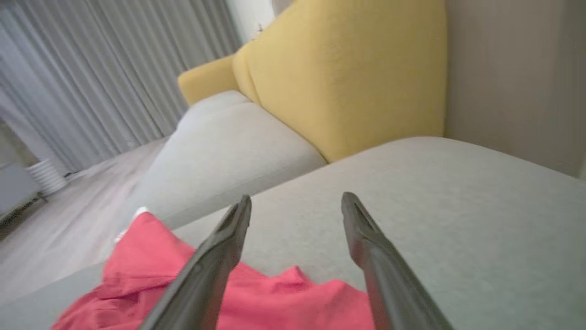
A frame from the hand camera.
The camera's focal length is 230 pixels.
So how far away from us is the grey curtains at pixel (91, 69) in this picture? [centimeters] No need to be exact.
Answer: 268
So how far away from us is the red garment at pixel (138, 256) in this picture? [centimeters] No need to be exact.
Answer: 25
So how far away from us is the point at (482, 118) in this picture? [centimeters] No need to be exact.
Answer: 48
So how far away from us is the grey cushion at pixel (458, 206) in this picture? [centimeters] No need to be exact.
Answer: 24
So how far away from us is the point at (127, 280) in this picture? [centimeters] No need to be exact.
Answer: 22
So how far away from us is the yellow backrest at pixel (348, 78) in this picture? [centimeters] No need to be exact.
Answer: 45
